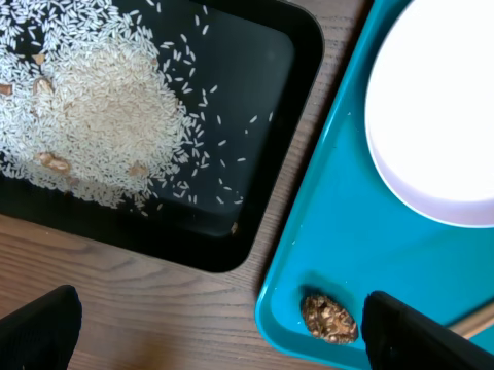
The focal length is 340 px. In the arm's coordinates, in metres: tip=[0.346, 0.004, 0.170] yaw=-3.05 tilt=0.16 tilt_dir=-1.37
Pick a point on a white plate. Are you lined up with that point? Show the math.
White plate: pixel (459, 93)
Going straight down, the gripper lands at: (226, 164)
Error right in the picture ≈ 0.165 m
Error up in the picture ≈ 0.055 m
Picture right, in the arm's axes = (cos(yaw), sin(yaw)) = (cos(-3.05), sin(-3.05)) = (-0.996, -0.091)
Picture up, in the arm's axes = (-sin(yaw), cos(yaw)) = (0.091, -0.996)
Move = error right × picture right + error up × picture up = 0.165 × (-0.996, -0.091) + 0.055 × (0.091, -0.996) = (-0.159, -0.070) m
Goal = tip + move = (0.346, 0.004) + (-0.159, -0.070) = (0.187, -0.066) m
Length of the move = √((-0.159)² + (-0.070)²) = 0.174 m
Lined up (within 0.02 m)? 0.174 ≥ 0.02, so no
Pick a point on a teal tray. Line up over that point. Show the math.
Teal tray: pixel (360, 247)
Going straight down, the gripper lands at: (226, 164)
Error right in the picture ≈ 0.114 m
Error up in the picture ≈ -0.072 m
Picture right, in the arm's axes = (cos(yaw), sin(yaw)) = (cos(-3.05), sin(-3.05)) = (-0.996, -0.091)
Picture up, in the arm's axes = (-sin(yaw), cos(yaw)) = (0.091, -0.996)
Move = error right × picture right + error up × picture up = 0.114 × (-0.996, -0.091) + (-0.072) × (0.091, -0.996) = (-0.120, 0.061) m
Goal = tip + move = (0.346, 0.004) + (-0.120, 0.061) = (0.226, 0.065) m
Length of the move = √((-0.120)² + 0.061²) = 0.135 m
Lined up before the move (within 0.02 m)? 0.135 ≥ 0.02, so no
